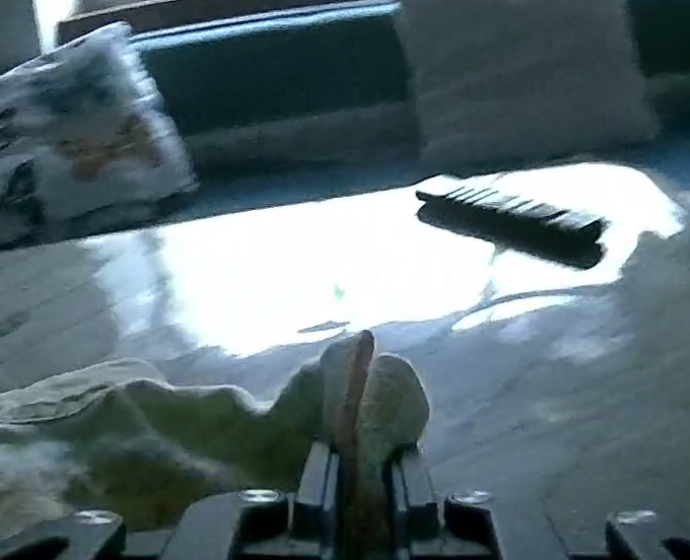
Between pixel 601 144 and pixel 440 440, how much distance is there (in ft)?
5.234

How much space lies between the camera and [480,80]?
5.874 ft

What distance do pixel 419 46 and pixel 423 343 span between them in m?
1.523

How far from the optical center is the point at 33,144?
162.9 cm

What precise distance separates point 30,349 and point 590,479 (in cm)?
35.1

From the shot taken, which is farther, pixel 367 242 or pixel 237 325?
pixel 367 242

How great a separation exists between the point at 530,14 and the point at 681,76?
1.558 ft

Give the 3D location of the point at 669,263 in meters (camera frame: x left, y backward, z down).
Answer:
(-0.210, -0.458, -0.011)

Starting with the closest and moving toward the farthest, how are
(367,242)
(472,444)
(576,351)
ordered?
(472,444) < (576,351) < (367,242)

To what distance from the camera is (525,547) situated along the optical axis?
0.266 ft

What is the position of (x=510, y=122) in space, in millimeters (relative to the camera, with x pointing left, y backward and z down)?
(-405, -1784, -386)

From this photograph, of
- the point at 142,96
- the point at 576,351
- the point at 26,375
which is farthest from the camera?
the point at 142,96

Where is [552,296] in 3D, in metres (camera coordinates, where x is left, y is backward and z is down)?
(-0.124, -0.439, 0.010)

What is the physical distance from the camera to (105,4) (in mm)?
2433

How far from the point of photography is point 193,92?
1867 mm

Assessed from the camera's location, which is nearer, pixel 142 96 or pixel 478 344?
pixel 478 344

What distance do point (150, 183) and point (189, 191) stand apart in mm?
103

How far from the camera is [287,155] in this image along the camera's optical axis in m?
1.922

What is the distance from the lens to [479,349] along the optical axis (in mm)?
399

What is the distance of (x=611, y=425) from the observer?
32.2 centimetres

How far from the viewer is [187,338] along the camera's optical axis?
1.480 feet

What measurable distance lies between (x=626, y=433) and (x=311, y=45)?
1.687 meters
